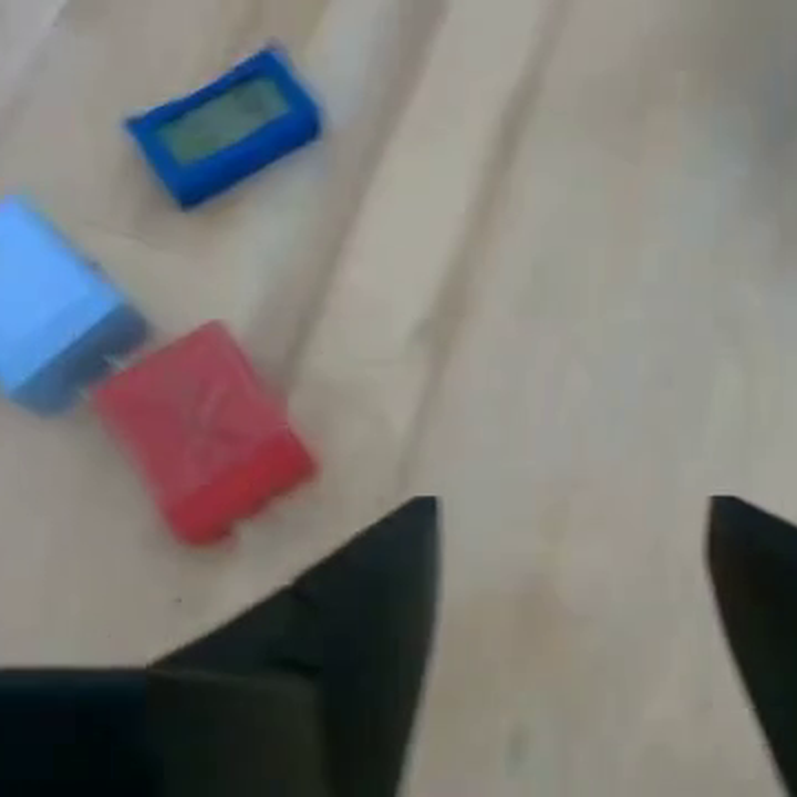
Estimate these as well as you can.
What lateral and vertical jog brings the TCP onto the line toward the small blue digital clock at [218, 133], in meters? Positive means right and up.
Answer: -0.118, 0.057
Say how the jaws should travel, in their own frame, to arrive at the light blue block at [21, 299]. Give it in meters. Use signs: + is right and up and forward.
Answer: -0.162, 0.008, 0.122
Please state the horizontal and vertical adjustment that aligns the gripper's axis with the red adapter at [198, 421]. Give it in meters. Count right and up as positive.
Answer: -0.105, -0.026
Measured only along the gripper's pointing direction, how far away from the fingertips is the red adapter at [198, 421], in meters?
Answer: 0.106
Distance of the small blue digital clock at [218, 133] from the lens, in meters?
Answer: 0.263
